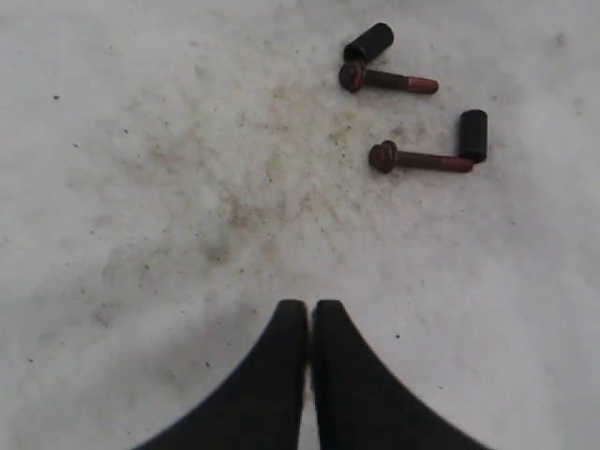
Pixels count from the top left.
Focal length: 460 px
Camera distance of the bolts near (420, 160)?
around 28.3 centimeters
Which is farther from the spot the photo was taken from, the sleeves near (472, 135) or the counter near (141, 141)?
the sleeves
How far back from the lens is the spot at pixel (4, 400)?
around 17.7 centimeters
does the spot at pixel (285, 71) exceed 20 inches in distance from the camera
no
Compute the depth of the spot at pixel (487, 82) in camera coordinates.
around 34.7 centimeters
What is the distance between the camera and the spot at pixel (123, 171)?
around 22.5 centimeters
